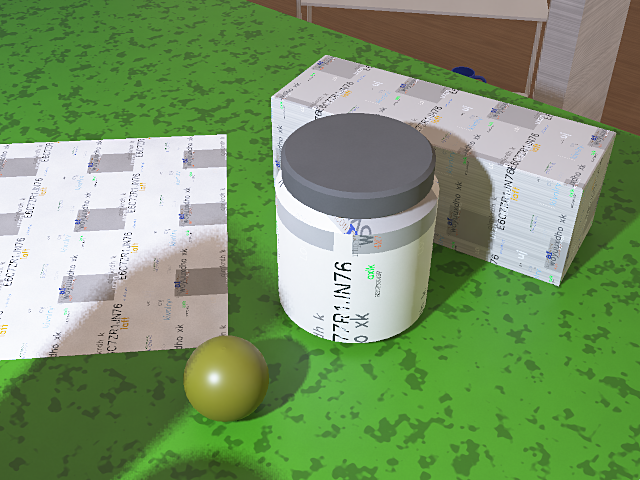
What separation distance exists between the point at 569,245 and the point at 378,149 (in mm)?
128

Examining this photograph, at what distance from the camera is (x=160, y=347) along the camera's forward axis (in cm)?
42.6

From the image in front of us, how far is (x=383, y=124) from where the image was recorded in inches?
16.35

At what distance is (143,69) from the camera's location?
66.9cm

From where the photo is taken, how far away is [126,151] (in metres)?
0.572

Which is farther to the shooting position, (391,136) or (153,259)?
(153,259)

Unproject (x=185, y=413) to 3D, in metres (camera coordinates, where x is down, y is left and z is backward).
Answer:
(0.083, 0.064, -0.393)

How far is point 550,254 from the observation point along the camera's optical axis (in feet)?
1.494

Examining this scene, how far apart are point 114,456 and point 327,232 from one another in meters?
0.141

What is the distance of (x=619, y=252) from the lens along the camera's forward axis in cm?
49.0

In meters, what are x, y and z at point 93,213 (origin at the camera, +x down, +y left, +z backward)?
(-0.017, 0.142, -0.516)

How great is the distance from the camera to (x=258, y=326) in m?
0.439

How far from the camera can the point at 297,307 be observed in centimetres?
42.4

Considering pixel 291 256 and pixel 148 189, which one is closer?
pixel 291 256

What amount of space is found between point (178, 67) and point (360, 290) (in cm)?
34.7

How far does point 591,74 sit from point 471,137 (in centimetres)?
128.3

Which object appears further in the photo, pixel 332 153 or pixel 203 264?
pixel 203 264

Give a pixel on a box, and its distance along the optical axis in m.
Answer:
(484, 165), 0.446 m
